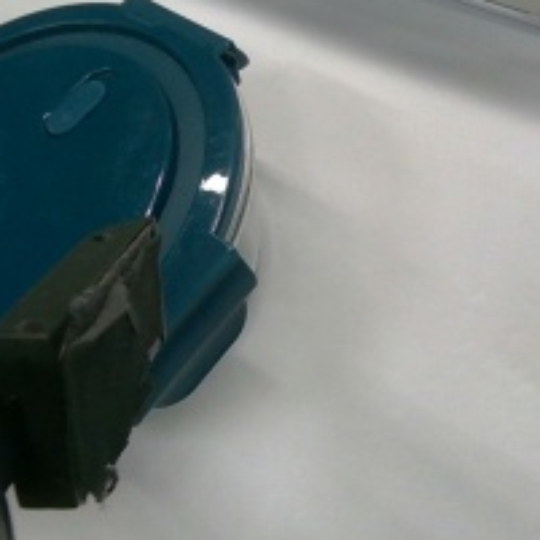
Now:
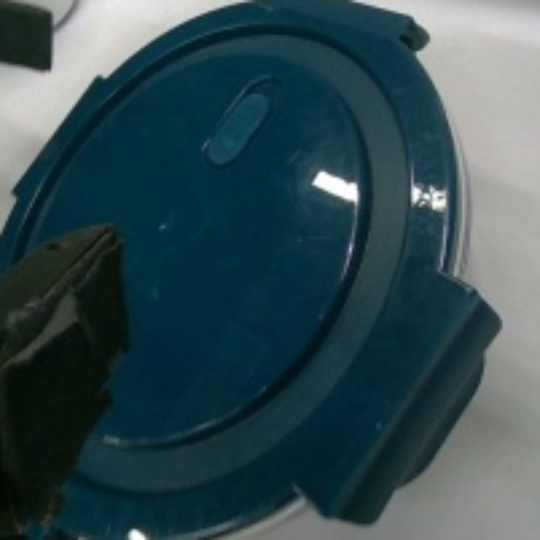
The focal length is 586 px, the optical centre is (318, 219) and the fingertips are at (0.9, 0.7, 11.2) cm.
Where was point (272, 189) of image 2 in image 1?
[95, 159]
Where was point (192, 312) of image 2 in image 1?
[9, 251]
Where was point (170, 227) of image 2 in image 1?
[2, 179]
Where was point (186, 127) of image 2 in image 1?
[30, 99]
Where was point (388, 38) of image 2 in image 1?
[211, 55]
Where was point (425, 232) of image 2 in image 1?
[207, 204]
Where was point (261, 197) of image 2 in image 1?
[85, 165]
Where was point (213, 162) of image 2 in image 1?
[50, 131]
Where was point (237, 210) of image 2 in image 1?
[63, 173]
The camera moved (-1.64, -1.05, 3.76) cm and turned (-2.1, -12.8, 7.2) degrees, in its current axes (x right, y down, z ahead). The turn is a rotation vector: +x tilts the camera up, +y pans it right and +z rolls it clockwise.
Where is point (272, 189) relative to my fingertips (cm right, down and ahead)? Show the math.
In image 1: (95, 159)
Lens distortion: small
Without the rotation = (95, 159) rotated by (2.1, 12.8, -7.2) degrees = (228, 160)
Parallax in x = 228 - 272 = -44 px
Pixels from centre = 228 - 318 = -90 px
Depth = (focal length * move right - pixels from centre * move ahead) / parallax = (586 * (-1.64) - (-90) * 3.76) / (-44) = (-961.04 - (-338.4)) / (-44) = -622.64 / (-44) = 14.2 cm
Right of the camera = (x - centre x) * depth / focal length = (272 - 318) * 14.2 / 586 = -1.1 cm
Down from the camera = (y - centre y) * depth / focal length = (189 - 219) * 14.2 / 586 = -0.7 cm
From the fingertips = (right, down, depth) - fingertips = (-1.1, -0.7, 14.2) - (0.9, 0.7, 11.2) = (-2.0, -1.4, 3.0) cm
Between the fingers? no
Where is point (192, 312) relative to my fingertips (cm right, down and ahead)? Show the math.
In image 1: (9, 251)
Lens distortion: small
Without the rotation = (9, 251) rotated by (2.1, 12.8, -7.2) degrees = (166, 255)
Parallax in y = 255 - 312 = -57 px
Pixels from centre = 255 - 219 = 36 px
Depth = (focal length * move down - pixels from centre * move ahead) / parallax = (586 * (-1.05) - 36 * 3.76) / (-57) = (-615.3 - 135.36) / (-57) = -750.66 / (-57) = 13.2 cm
Right of the camera = (x - centre x) * depth / focal length = (192 - 318) * 13.2 / 586 = -2.8 cm
Down from the camera = (y - centre y) * depth / focal length = (312 - 219) * 13.2 / 586 = 2.1 cm
From the fingertips = (right, down, depth) - fingertips = (-2.8, 2.1, 13.2) - (0.9, 0.7, 11.2) = (-3.7, 1.4, 2.0) cm
Between the fingers? no
